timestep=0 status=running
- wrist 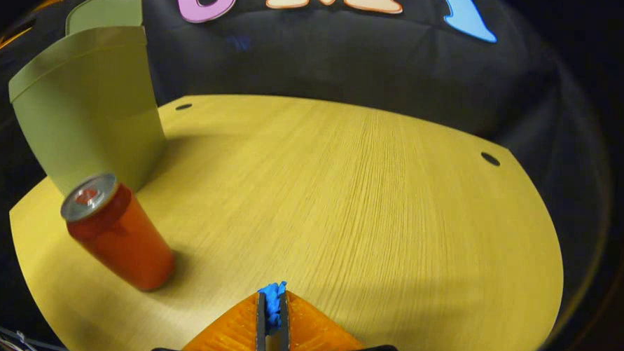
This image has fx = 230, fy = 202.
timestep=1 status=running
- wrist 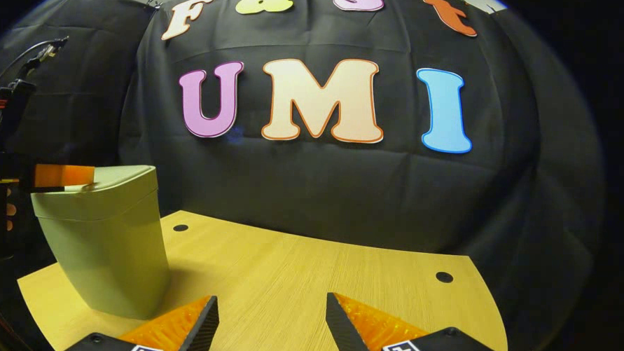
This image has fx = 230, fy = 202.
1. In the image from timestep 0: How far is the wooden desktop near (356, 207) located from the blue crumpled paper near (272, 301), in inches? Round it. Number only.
6
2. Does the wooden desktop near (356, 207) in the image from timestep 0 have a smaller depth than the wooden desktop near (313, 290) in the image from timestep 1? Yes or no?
Yes
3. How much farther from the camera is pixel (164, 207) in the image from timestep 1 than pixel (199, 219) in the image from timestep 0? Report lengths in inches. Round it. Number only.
23
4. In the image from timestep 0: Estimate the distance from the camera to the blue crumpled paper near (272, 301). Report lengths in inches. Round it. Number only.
5
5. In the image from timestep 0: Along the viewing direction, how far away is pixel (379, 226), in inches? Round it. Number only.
9
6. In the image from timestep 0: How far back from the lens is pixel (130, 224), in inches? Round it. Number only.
4
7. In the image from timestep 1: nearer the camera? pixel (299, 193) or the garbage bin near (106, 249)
garbage bin near (106, 249)
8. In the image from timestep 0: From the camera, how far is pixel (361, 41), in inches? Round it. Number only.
18
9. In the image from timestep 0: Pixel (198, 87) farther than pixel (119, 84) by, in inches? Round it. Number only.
18
